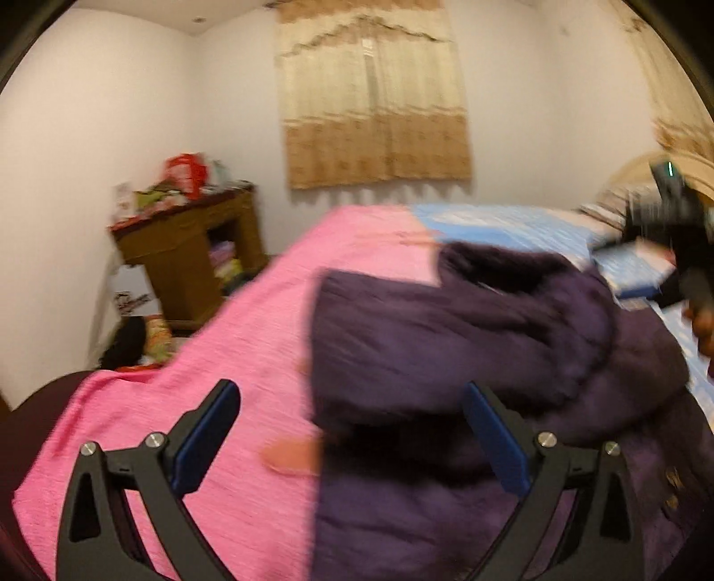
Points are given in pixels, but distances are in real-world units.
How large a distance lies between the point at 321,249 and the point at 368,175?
4.648ft

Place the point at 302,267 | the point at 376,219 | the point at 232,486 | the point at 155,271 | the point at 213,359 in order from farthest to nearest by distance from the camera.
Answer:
the point at 155,271, the point at 376,219, the point at 302,267, the point at 213,359, the point at 232,486

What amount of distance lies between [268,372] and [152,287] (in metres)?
1.519

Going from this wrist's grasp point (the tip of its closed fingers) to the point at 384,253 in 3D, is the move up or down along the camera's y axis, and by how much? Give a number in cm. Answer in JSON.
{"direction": "up", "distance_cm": 16.7}

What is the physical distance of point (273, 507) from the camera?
0.172m

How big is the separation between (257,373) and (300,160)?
2007 mm

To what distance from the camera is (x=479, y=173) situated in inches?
71.59

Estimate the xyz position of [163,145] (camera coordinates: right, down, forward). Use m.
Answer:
(-1.436, -1.222, 1.478)

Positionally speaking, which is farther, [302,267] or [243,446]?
[302,267]

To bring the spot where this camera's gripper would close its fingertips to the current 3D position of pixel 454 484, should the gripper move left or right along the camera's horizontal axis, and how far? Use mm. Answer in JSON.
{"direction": "right", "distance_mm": 79}

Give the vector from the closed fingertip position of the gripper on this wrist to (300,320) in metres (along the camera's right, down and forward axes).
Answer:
(-0.079, -0.010, 0.298)

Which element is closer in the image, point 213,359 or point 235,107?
point 213,359

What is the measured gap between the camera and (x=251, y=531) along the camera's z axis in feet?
0.497

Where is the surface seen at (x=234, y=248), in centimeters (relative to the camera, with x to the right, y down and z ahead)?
(-88.7, -43.0, 195.0)

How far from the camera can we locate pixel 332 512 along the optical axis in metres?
0.160

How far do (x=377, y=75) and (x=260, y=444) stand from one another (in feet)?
7.414

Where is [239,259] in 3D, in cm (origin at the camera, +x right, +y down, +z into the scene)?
(-86.2, -35.0, 201.0)

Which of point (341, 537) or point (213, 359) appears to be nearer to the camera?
point (341, 537)

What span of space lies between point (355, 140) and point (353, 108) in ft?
0.867

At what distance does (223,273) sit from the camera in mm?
1780

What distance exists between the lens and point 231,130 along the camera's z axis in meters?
1.833

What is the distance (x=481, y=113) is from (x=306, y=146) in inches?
55.67

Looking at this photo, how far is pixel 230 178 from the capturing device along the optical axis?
203.6cm

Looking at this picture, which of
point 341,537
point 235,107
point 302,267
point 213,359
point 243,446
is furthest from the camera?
point 235,107

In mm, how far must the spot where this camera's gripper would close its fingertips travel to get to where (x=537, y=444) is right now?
90

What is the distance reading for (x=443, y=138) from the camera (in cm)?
169.4

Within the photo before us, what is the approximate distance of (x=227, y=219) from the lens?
5.685ft
